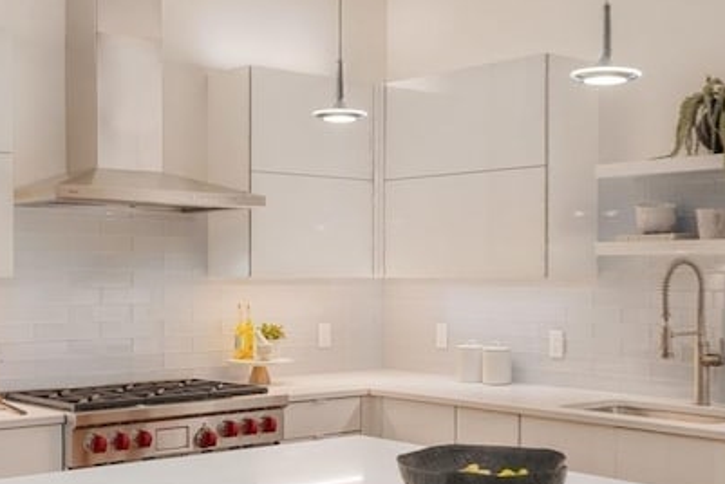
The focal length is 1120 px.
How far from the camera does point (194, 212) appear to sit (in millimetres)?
5117

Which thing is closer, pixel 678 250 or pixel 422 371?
pixel 678 250

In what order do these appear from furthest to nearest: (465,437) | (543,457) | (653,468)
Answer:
(465,437) → (653,468) → (543,457)

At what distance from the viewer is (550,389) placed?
495 cm

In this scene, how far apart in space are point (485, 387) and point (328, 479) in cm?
238

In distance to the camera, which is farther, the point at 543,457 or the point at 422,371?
the point at 422,371

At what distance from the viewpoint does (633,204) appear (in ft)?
15.5

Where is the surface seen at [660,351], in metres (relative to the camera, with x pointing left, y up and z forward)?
(-1.22, -0.45, 4.54)

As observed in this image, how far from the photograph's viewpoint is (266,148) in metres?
4.99

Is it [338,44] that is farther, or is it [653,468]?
[338,44]

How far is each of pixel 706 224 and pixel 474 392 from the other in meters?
1.22

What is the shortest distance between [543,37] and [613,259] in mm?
1112

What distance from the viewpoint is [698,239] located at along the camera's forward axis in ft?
13.8

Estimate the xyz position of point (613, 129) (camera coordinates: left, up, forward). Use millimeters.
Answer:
(-1080, 485, 4823)

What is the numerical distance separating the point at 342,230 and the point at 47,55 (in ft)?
4.94

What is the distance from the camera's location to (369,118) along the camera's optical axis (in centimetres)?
540

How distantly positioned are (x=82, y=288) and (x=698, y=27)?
2.78 meters

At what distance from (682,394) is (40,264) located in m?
2.69

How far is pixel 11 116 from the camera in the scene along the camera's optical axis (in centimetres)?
451

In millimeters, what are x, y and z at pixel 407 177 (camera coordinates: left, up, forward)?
(-211, 297, 5232)

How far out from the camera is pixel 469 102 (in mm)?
4937

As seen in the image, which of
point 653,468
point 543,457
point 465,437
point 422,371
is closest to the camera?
point 543,457

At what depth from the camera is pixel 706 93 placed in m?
4.18
